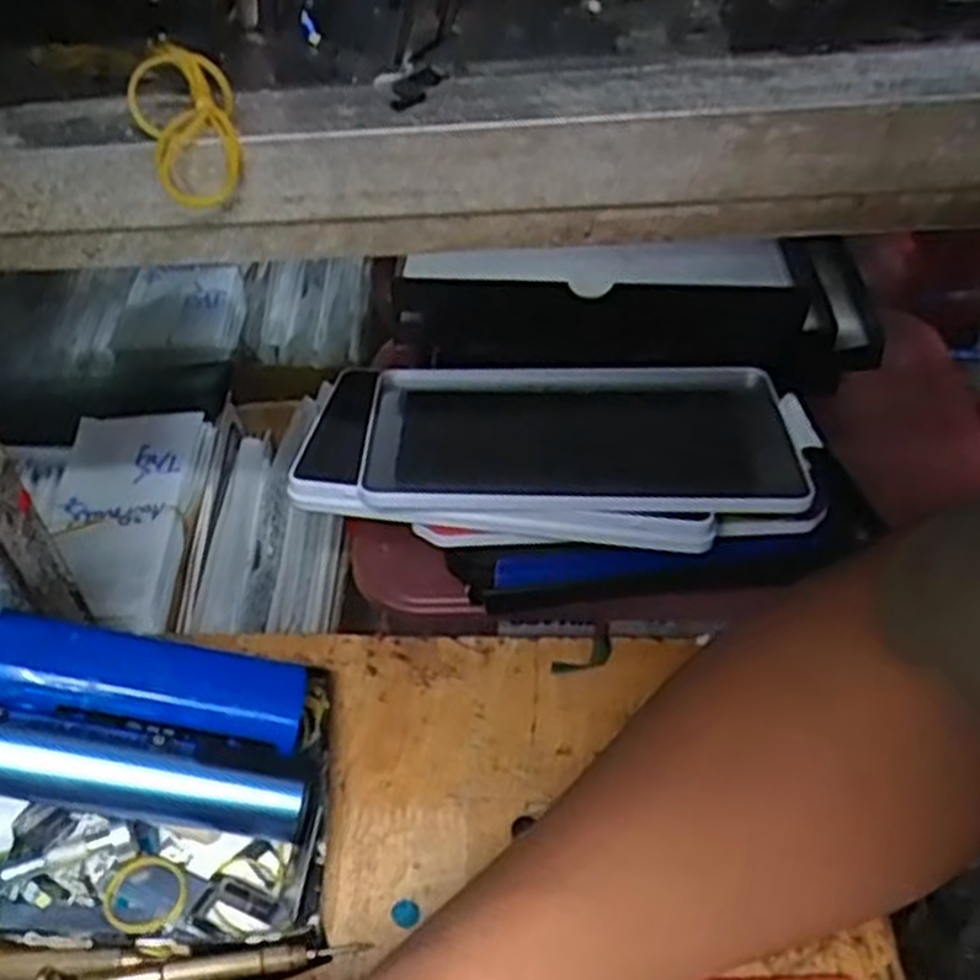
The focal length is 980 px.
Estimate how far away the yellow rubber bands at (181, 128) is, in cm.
26.4
